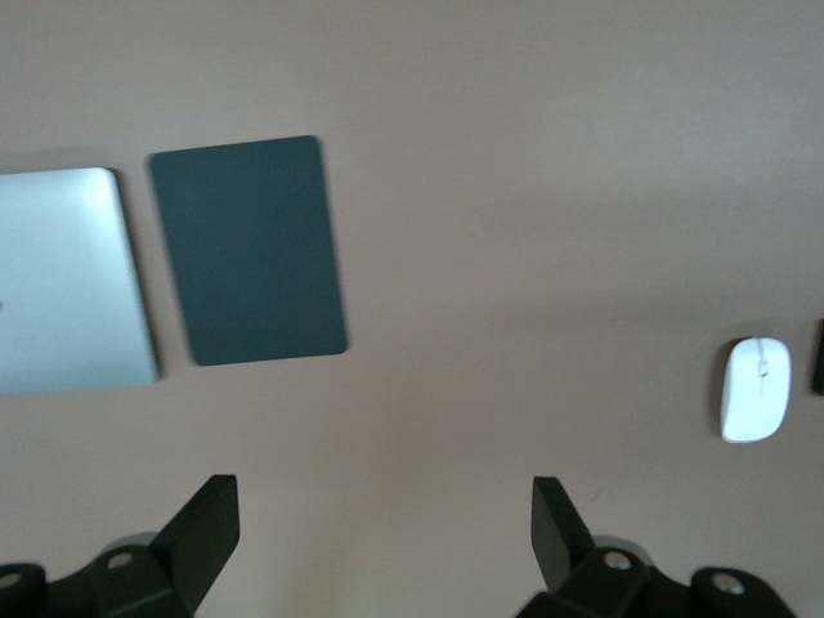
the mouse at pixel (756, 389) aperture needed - 0.064 m
